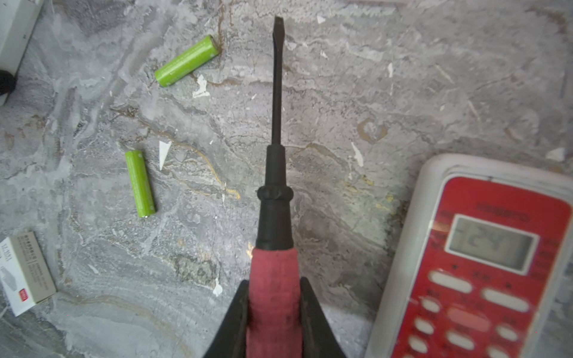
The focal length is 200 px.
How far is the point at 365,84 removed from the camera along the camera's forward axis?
0.104 metres

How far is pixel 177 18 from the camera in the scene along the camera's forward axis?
131 mm

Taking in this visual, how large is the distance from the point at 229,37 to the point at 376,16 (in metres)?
0.082

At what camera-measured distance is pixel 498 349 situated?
0.080 metres

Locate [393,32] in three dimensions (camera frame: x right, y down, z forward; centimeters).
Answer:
(6.0, -6.6, 10.0)

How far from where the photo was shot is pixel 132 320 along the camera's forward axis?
0.153 meters

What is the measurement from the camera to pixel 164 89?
0.445ft

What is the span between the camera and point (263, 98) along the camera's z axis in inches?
4.66

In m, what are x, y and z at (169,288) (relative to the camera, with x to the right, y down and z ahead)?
(-0.072, 0.075, 0.142)

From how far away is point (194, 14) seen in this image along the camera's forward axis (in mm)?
128

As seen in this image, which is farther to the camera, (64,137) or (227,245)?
(64,137)

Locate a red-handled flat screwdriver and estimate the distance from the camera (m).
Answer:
[274, 173], 0.086 m

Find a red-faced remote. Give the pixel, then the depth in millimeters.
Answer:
[483,257], 81 millimeters

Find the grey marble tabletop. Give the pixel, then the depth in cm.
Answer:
(341, 109), 10.7 cm

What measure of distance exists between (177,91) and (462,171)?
158 millimetres

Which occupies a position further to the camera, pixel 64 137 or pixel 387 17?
pixel 64 137

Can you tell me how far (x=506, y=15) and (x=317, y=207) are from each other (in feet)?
0.380

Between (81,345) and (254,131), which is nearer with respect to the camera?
(254,131)

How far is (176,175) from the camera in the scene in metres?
0.137

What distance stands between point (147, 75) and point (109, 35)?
1.79 inches
